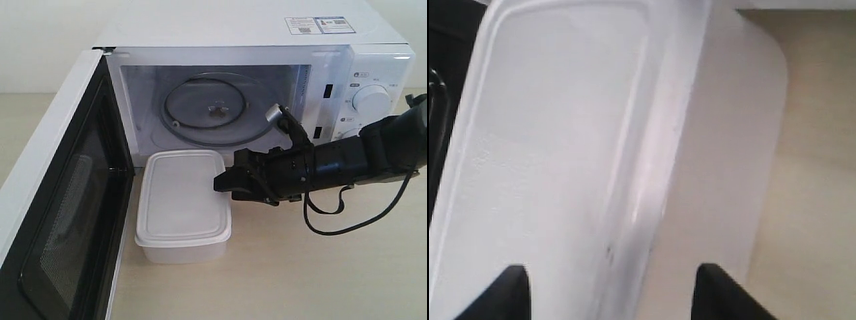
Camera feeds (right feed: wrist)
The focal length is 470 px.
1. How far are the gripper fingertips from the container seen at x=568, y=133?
6.5 cm
